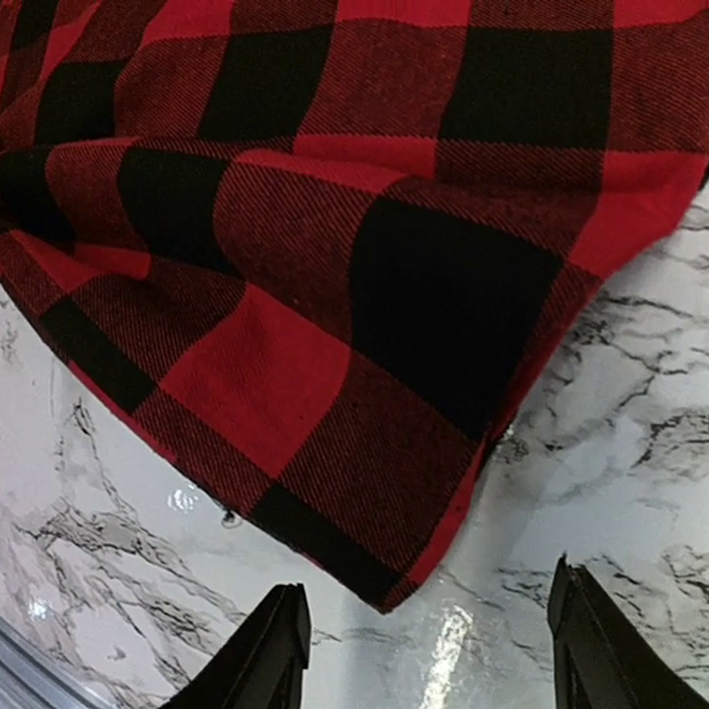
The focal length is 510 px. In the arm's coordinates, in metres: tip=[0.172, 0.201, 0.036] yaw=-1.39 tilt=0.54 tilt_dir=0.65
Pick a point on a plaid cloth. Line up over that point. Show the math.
Plaid cloth: pixel (310, 232)
Spot straight below the gripper: (433, 580)
Gap right in the image ≈ -0.022 m
Gap up in the image ≈ 0.076 m
Image right, in the arm's axes = (cos(yaw), sin(yaw)) = (cos(-1.39), sin(-1.39)) = (0.180, -0.984)
Image up, in the arm's axes = (-sin(yaw), cos(yaw)) = (0.984, 0.180)
Move = gap right × image right + gap up × image up = -0.022 × (0.180, -0.984) + 0.076 × (0.984, 0.180) = (0.071, 0.035) m
New position = tip + move = (0.172, 0.201) + (0.071, 0.035) = (0.243, 0.236) m
Distance to move = √(0.071² + 0.035²) = 0.079 m
Already lined up (within 0.02 m)? 0.079 ≥ 0.02, so no
